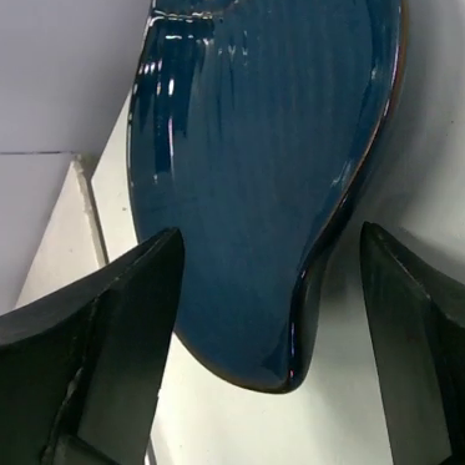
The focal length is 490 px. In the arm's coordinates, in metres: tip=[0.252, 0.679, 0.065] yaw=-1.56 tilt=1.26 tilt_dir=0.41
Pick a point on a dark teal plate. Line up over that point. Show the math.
Dark teal plate: at (262, 104)
Going straight down, the gripper lands at: (287, 233)
Gap right in the picture ≈ -0.012 m
Gap up in the picture ≈ 0.045 m
Picture right, in the arm's axes = (cos(yaw), sin(yaw)) = (cos(-1.56), sin(-1.56)) = (0.011, -1.000)
Picture up, in the arm's axes = (-sin(yaw), cos(yaw)) = (1.000, 0.011)
Move = gap right × picture right + gap up × picture up = -0.012 × (0.011, -1.000) + 0.045 × (1.000, 0.011) = (0.045, 0.012) m
Goal = tip + move = (0.252, 0.679) + (0.045, 0.012) = (0.297, 0.691) m
Length of the move = √(0.045² + 0.012²) = 0.047 m
Lined up to begin with (within 0.02 m)? 0.047 ≥ 0.02, so no
